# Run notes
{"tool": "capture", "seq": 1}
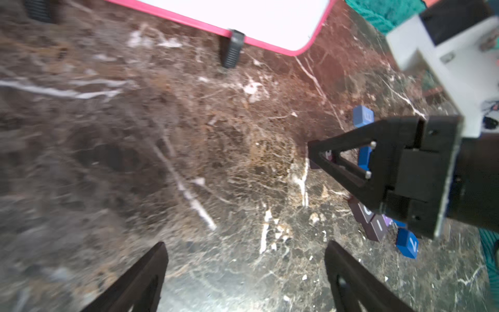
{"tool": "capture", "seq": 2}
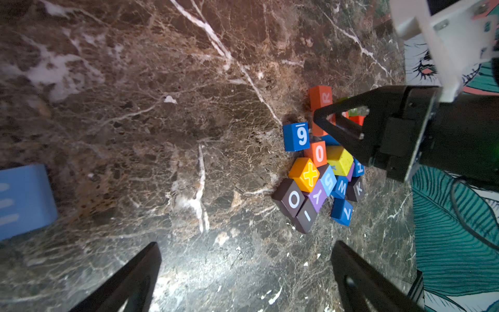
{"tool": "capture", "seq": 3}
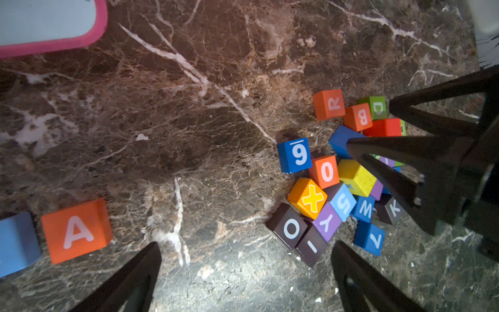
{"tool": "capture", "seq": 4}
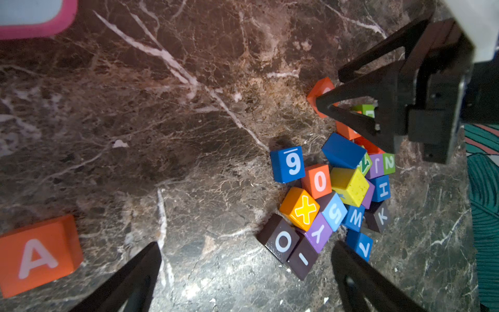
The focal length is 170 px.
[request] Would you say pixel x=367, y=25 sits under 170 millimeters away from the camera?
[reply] no
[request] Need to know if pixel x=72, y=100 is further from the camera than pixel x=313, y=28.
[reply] no
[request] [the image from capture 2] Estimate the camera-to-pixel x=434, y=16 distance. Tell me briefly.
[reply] It's 123 millimeters away.
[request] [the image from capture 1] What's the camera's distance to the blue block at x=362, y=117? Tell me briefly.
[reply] 271 millimeters from the camera.
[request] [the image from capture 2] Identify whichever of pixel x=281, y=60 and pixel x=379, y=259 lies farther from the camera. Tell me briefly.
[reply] Farther: pixel x=379, y=259
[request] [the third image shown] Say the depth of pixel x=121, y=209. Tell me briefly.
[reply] About 137 millimeters from the camera.
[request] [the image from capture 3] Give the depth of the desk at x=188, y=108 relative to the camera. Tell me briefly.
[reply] That's 157 millimeters.
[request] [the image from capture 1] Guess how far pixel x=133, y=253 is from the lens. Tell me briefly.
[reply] 127 millimeters, roughly.
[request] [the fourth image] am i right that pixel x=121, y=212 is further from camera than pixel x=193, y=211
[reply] no
